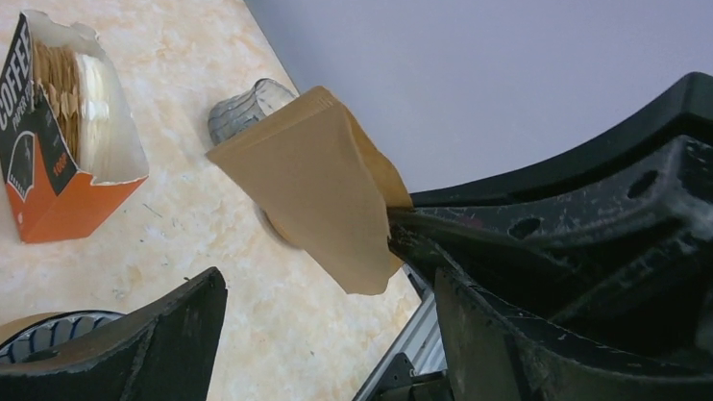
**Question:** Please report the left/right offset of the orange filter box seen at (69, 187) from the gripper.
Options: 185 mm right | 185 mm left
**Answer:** 185 mm left

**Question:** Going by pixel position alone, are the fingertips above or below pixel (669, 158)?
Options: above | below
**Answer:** below

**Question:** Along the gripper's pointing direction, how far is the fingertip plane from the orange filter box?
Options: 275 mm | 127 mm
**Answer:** 127 mm

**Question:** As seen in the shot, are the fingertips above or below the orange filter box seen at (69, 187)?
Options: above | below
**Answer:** below

